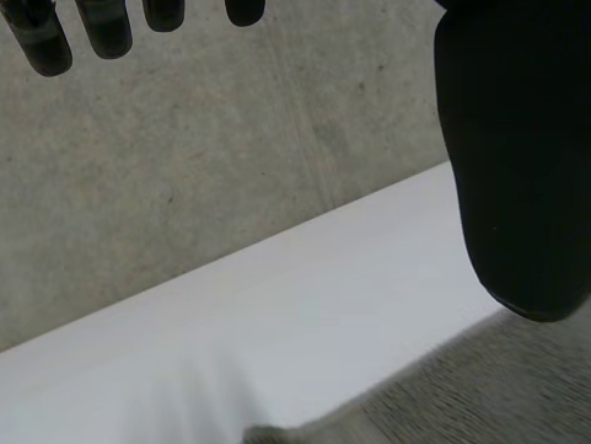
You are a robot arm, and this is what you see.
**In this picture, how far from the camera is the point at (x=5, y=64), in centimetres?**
52.9 centimetres.

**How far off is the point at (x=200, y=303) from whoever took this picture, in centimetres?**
56.1 centimetres.

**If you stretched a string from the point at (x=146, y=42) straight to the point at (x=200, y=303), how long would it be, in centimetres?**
32.5 centimetres.

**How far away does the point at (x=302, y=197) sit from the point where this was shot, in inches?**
27.2 inches.

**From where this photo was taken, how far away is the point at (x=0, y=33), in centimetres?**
52.1 centimetres.

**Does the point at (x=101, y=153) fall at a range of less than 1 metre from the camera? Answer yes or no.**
Yes.

